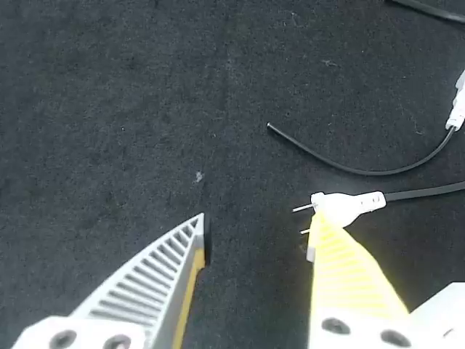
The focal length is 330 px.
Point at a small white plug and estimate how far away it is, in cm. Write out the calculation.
Location: (341, 209)
Endpoints: (348, 195), (348, 224)
Size in the image = 224 − 195 = 29 px
Actual size ≈ 1.6 cm
Distance from the camera = focal length × actual size ÷ size in the image = 330 × 1.6 ÷ 29 = 18.2 cm
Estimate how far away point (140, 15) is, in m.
0.22
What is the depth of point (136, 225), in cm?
18.6
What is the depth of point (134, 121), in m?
0.20
